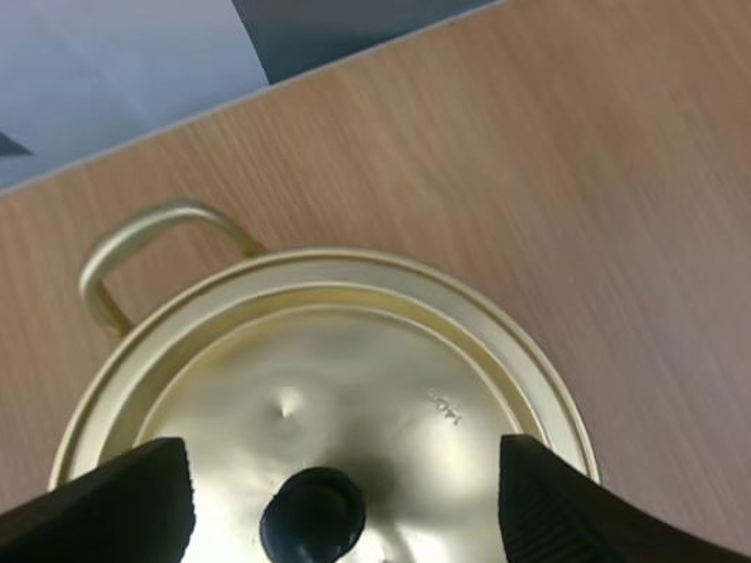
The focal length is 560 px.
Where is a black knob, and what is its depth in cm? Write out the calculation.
Location: (313, 521)
Edges: (276, 493), (349, 549)
Size in pixels = sqrt((349 - 276)**2 + (549 - 493)**2) = 92 px
Actual size ~ 2.5 cm
Depth = focal length * actual size / size in pixels = 560 * 2.5 / 92 = 15.2 cm
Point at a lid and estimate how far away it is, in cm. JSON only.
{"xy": [357, 364], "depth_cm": 18.3}
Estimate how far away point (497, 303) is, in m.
0.253
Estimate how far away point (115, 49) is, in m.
0.247
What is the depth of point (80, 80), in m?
0.264
